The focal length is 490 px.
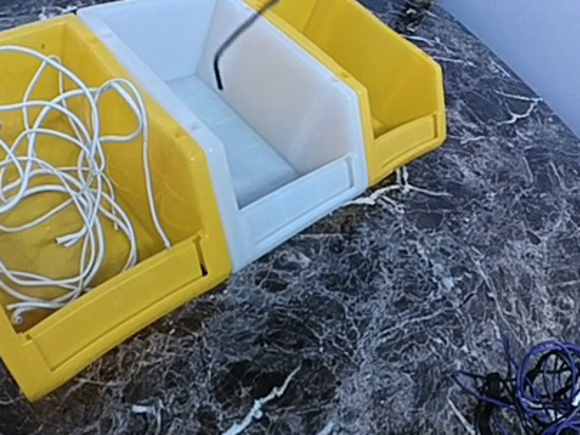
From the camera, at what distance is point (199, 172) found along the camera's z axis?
226mm

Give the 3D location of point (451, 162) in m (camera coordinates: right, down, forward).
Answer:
(0.149, -0.052, 0.436)

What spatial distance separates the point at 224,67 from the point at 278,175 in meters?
0.10

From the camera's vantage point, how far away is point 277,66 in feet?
1.06

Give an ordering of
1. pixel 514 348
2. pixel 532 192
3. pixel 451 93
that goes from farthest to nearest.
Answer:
pixel 451 93
pixel 532 192
pixel 514 348

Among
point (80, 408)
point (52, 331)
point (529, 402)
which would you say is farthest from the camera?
point (529, 402)

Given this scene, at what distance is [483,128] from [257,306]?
0.36 m

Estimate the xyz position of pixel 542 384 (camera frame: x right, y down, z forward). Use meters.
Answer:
(0.173, 0.114, 0.294)

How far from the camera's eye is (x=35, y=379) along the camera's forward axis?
176mm

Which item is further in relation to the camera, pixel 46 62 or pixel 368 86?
pixel 368 86

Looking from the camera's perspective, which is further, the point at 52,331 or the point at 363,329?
the point at 363,329

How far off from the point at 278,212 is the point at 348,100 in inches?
3.40

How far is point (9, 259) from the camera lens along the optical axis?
23.3 cm

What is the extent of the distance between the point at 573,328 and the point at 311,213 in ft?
0.82

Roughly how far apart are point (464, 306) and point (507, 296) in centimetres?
4.9

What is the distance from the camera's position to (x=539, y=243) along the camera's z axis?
408 mm

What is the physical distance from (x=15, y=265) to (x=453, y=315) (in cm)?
27.5

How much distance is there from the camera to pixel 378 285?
0.31 metres

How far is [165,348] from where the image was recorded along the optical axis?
9.45 inches

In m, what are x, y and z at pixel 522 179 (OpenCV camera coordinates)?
(0.238, -0.041, 0.467)

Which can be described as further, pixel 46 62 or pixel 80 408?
pixel 46 62

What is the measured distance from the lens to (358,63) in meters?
0.42

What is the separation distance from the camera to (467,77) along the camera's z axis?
57.6 centimetres
